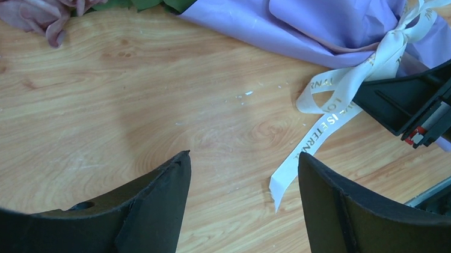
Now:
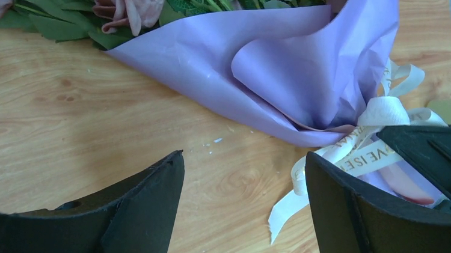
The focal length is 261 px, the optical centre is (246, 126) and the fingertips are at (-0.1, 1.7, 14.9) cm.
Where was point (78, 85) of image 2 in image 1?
[133, 44]
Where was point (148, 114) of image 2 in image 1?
[189, 68]
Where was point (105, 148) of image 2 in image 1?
[155, 96]
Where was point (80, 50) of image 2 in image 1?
[146, 15]
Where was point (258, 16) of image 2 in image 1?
out of view
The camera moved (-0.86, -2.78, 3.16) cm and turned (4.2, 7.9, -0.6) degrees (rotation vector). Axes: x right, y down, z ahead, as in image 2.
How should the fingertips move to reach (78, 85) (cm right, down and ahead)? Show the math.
Match in image 1: (133, 44)
Lens distortion: small
Without the rotation = (133, 44) rotated by (-4.2, -7.9, 0.6) degrees = (91, 58)
Shift in y = 58 - 85 = -27 px
Pixels from centre = 58 - 126 = -68 px
Depth = (focal length * move down - pixels from centre * move ahead) / shift = (261 * (-2.78) - (-68) * 3.16) / (-27) = (-725.58 - (-214.88)) / (-27) = -510.7 / (-27) = 18.9 cm
Right of the camera = (x - centre x) * depth / focal length = (78 - 246) * 18.9 / 261 = -12.2 cm
Down from the camera = (y - centre y) * depth / focal length = (85 - 126) * 18.9 / 261 = -3.0 cm
From the fingertips = (right, down, depth) - fingertips = (-12.2, -3.0, 18.9) - (-0.1, 1.7, 14.9) = (-12.1, -4.7, 4.0) cm
Would closing now pinch that exact spot? no
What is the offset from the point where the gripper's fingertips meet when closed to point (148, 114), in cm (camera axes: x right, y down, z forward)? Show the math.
Match in image 1: (189, 68)
Lens distortion: small
Without the rotation = (189, 68) rotated by (-4.2, -7.9, 0.6) degrees = (151, 85)
Shift in y = 85 - 114 = -29 px
Pixels from centre = 85 - 126 = -41 px
Depth = (focal length * move down - pixels from centre * move ahead) / shift = (261 * (-2.78) - (-41) * 3.16) / (-29) = (-725.58 - (-129.56)) / (-29) = -596.02 / (-29) = 20.6 cm
Right of the camera = (x - centre x) * depth / focal length = (148 - 246) * 20.6 / 261 = -7.7 cm
Down from the camera = (y - centre y) * depth / focal length = (114 - 126) * 20.6 / 261 = -0.9 cm
From the fingertips = (right, down, depth) - fingertips = (-7.7, -0.9, 20.6) - (-0.1, 1.7, 14.9) = (-7.6, -2.6, 5.7) cm
Would closing now pinch that exact spot? no
